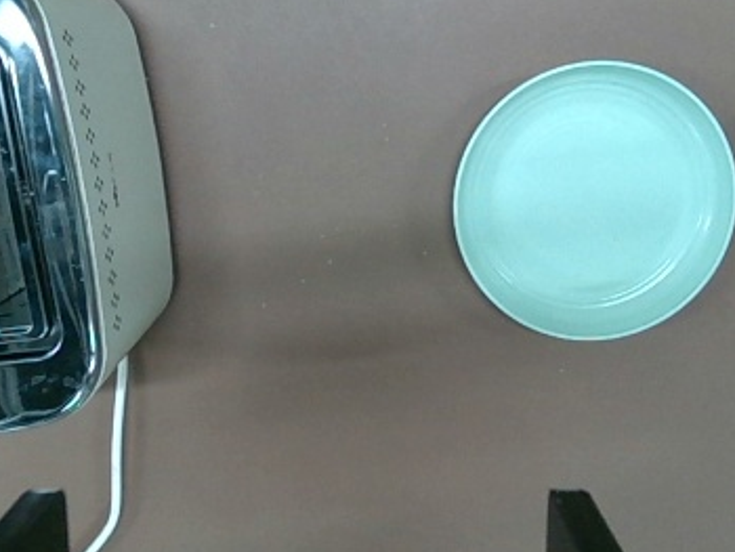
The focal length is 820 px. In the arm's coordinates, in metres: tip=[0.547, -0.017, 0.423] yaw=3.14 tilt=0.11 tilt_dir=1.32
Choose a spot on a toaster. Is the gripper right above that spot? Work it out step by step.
Toaster: at (3, 74)
Going straight down, the gripper lands at: (363, 169)
Error right in the picture ≈ -0.171 m
Error up in the picture ≈ 0.081 m
Picture right, in the arm's axes = (cos(yaw), sin(yaw)) = (cos(3.14), sin(3.14)) = (-1.000, 0.002)
Picture up, in the arm's axes = (-sin(yaw), cos(yaw)) = (-0.002, -1.000)
Move = error right * picture right + error up * picture up = -0.171 * (-1.000, 0.002) + 0.081 * (-0.002, -1.000) = (0.171, -0.081) m
New position = tip + move = (0.547, -0.017) + (0.171, -0.081) = (0.718, -0.098) m
Distance to move = sqrt(0.171^2 + (-0.081)^2) = 0.189 m
Lined up (within 0.02 m)? 0.189 >= 0.02, so no
